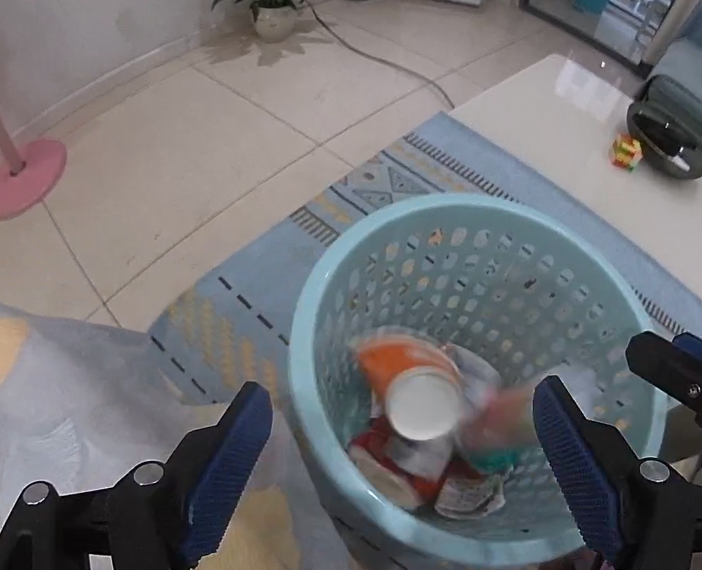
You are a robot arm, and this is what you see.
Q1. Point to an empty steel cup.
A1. Empty steel cup not found.

